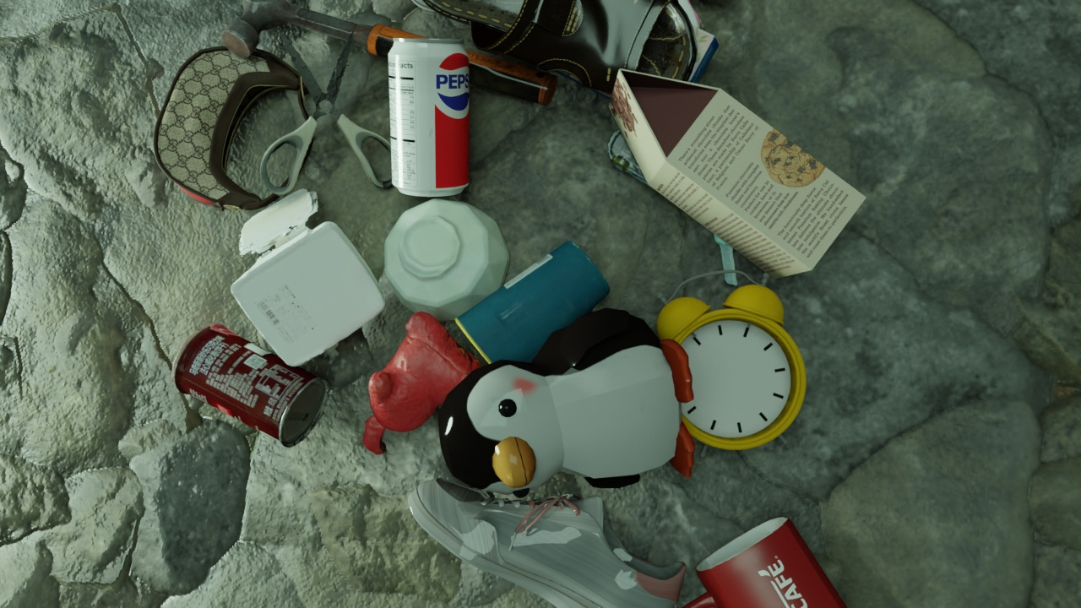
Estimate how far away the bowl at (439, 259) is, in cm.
70.0
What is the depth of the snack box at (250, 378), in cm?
70.7
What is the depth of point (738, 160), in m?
0.595
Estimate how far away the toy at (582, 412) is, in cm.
61.1
